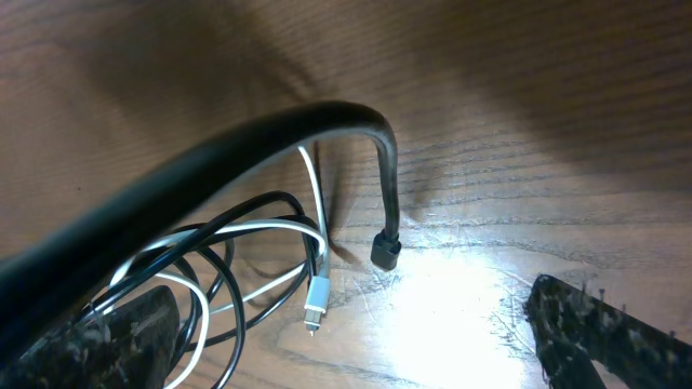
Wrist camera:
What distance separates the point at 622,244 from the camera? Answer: From where the picture was taken, the point at 622,244 is about 13.5 cm away.
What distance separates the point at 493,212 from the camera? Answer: From where the picture was taken, the point at 493,212 is about 15.3 cm away.
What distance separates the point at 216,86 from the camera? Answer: From where the picture was taken, the point at 216,86 is about 20.3 cm away.
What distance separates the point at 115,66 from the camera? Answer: From where the picture was taken, the point at 115,66 is about 23.6 cm away.
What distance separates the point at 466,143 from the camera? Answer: From where the picture was taken, the point at 466,143 is about 15.2 cm away.
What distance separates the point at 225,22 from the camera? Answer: From where the picture was taken, the point at 225,22 is about 19.2 cm away.
